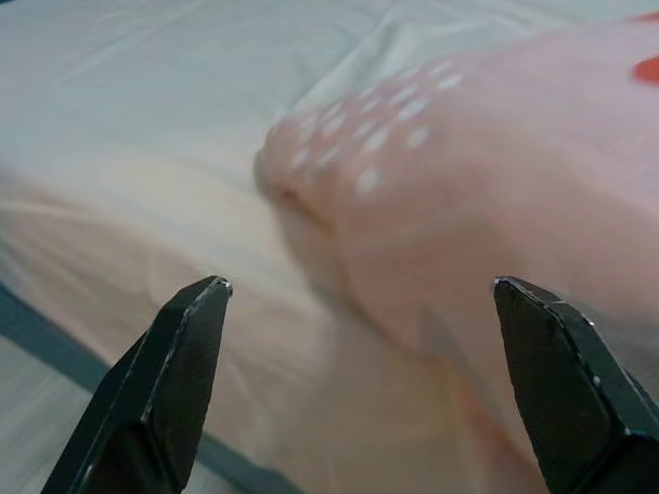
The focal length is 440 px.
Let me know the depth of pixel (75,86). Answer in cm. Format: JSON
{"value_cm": 38.9}
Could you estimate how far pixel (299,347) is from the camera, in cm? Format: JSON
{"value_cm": 27.3}
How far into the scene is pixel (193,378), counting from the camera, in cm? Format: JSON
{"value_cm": 8.6}
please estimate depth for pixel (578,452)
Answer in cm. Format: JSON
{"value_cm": 7.3}
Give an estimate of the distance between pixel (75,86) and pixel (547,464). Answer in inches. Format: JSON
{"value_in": 17.5}
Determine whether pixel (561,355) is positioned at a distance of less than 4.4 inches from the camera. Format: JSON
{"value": true}
